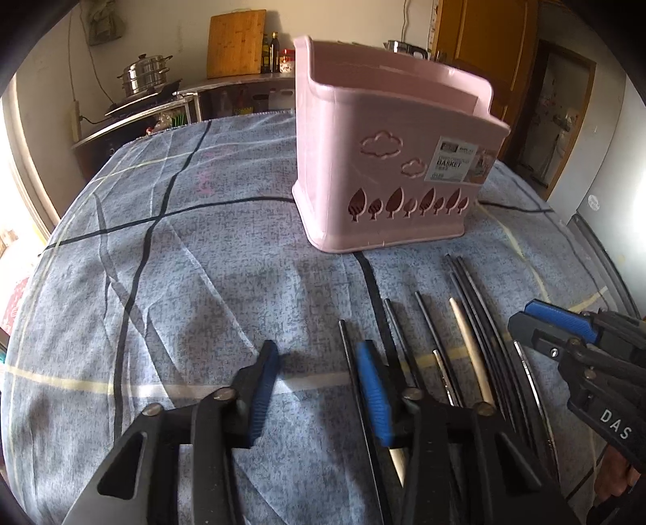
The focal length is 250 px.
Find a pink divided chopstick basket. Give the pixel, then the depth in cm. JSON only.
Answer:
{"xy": [334, 161], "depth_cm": 12.4}

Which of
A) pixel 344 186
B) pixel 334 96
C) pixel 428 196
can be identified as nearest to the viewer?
pixel 334 96

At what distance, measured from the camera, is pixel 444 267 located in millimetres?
170

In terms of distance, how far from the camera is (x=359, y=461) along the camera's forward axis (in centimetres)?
9.4

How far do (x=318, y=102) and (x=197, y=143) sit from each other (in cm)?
29.1

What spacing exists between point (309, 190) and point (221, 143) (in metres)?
0.216

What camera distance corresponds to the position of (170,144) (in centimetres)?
30.5

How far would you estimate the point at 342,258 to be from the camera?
168 mm

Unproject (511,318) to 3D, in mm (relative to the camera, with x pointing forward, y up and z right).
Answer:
(120, -22, 120)

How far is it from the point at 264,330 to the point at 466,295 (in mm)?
138

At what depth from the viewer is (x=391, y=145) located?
0.119 metres

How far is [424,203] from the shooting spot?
166 millimetres

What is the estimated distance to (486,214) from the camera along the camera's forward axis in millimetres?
220

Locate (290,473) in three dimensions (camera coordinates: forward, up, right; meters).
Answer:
(0.088, -0.087, -0.013)

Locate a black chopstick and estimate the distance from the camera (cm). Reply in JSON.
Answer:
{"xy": [349, 355], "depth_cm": 12.7}

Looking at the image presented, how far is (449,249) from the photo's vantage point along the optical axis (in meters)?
0.182

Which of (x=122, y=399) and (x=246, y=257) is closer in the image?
(x=122, y=399)

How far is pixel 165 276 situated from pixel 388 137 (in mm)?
165

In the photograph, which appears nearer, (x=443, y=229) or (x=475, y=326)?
(x=475, y=326)
